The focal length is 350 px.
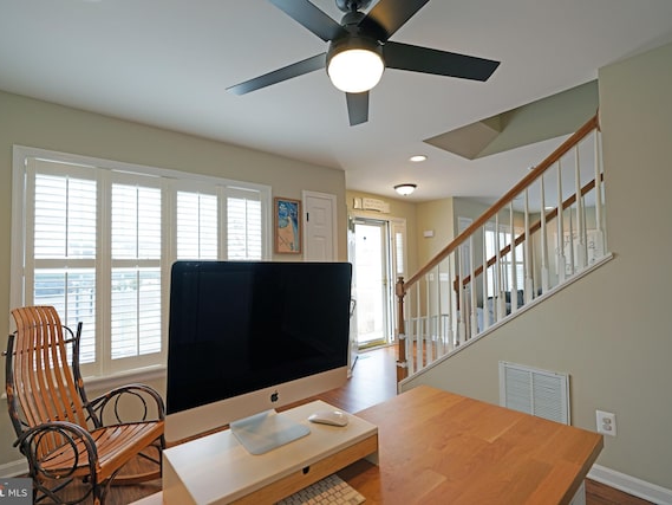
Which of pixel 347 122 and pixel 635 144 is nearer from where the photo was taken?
pixel 635 144

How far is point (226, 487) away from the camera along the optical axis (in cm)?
74

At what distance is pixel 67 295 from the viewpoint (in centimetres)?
238

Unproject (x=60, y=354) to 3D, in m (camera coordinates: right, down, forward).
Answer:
(-1.74, 0.64, 2.15)

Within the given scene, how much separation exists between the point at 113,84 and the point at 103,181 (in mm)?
731

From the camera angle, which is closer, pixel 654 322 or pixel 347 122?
pixel 654 322

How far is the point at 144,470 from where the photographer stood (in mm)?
2274

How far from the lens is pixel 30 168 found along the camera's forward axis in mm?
2278

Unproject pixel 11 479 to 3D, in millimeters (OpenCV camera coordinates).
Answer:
(-1922, 1341, 2006)

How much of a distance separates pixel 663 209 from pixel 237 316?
2274mm

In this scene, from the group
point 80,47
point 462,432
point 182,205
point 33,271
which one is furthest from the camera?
point 182,205

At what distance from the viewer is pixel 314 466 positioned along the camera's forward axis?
0.86 m

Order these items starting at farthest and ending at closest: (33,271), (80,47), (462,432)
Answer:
(33,271) > (80,47) > (462,432)

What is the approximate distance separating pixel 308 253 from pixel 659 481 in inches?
118

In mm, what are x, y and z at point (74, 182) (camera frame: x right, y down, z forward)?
(-1869, -499, 2436)

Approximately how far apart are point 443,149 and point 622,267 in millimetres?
1987

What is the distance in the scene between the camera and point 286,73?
1563mm

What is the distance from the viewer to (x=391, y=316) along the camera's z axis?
18.9 feet

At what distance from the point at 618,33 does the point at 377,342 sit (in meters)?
4.63

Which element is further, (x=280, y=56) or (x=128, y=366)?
(x=128, y=366)

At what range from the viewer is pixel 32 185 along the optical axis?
228 centimetres

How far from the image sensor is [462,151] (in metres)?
3.69

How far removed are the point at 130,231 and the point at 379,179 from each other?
298 centimetres
